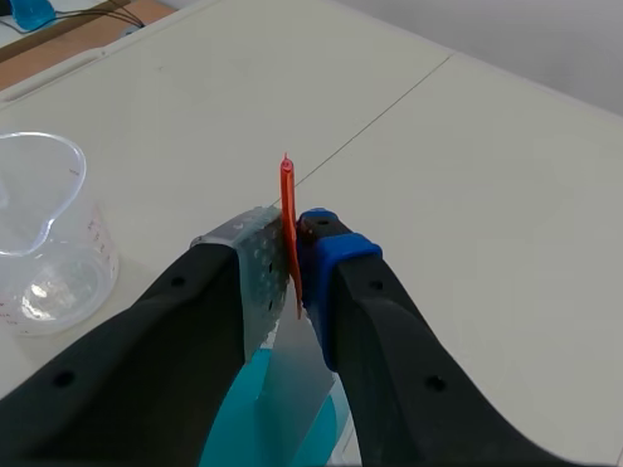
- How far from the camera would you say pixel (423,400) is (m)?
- ~0.063 metres
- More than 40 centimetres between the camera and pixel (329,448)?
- no
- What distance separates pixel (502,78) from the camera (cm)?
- ~43.7 centimetres
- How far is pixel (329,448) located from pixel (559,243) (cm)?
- ~20.8 centimetres
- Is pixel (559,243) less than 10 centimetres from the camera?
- no
